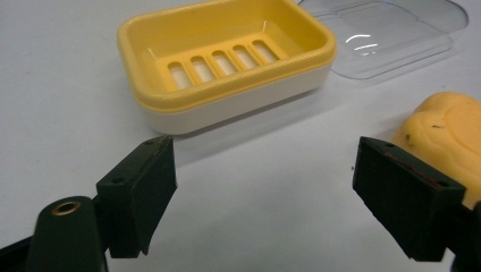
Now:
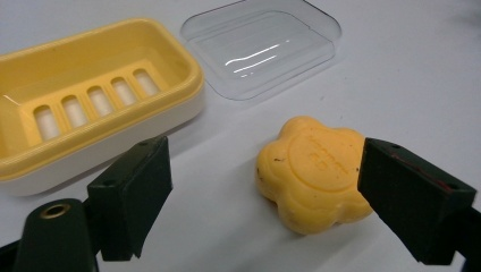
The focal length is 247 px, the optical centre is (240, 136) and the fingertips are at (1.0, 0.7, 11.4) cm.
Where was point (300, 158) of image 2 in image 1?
[462, 127]
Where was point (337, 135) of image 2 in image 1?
out of view
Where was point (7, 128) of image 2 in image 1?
[151, 76]
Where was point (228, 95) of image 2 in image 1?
[345, 73]
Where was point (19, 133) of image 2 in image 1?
[159, 81]
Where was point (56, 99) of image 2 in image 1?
[186, 57]
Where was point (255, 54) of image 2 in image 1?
[374, 36]
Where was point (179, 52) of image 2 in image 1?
[310, 22]
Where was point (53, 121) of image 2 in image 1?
[183, 77]
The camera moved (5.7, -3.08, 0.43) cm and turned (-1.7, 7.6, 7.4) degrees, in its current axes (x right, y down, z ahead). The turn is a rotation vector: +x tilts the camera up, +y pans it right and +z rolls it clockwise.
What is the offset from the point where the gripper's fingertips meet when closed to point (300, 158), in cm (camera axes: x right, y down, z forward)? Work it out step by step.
Same point in image 1: (462, 127)
Lens distortion: small
Corrected for the turn = (462, 127) rotated by (1.7, -7.6, -7.4) degrees = (406, 97)
Parallax in x = 406 - 300 = 106 px
Pixels from centre = 406 - 240 = 166 px
Depth = (focal length * move right - pixels from centre * move ahead) / parallax = (247 * 5.7 - 166 * 0.43) / 106 = (1407.9 - 71.38) / 106 = 1336.52 / 106 = 12.6 cm
Right of the camera = (x - centre x) * depth / focal length = (300 - 240) * 12.6 / 247 = 3.1 cm
Down from the camera = (y - centre y) * depth / focal length = (158 - 136) * 12.6 / 247 = 1.1 cm
Offset = (right, down, depth) - fingertips = (3.1, 1.1, 12.6) - (1.0, 0.7, 11.4) = (2.1, 0.4, 1.2) cm
Between the fingers? maybe
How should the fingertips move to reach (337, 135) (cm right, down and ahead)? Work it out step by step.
Same point in image 1: out of view, so can't triangulate
Depth: about 13.1 cm
Right of the camera = (x - centre x) * depth / focal length = (337 - 240) * 13.1 / 247 = 5.1 cm
Down from the camera = (y - centre y) * depth / focal length = (135 - 136) * 13.1 / 247 = -0.1 cm
Offset = (right, down, depth) - fingertips = (5.1, -0.1, 13.1) - (1.0, 0.7, 11.4) = (4.1, -0.8, 1.7) cm
Between the fingers? no
